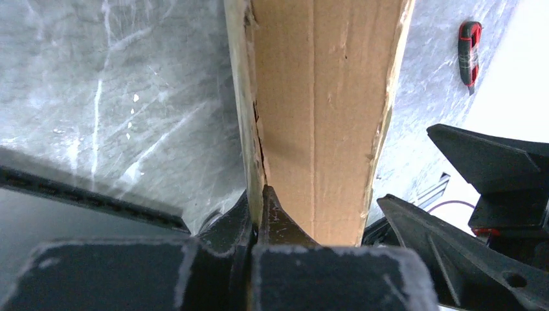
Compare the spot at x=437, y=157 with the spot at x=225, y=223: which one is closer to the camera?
the spot at x=225, y=223
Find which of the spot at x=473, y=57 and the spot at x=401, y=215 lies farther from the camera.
the spot at x=473, y=57
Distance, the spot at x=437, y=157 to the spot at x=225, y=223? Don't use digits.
sixty-seven centimetres
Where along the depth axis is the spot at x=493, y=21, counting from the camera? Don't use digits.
fifty centimetres
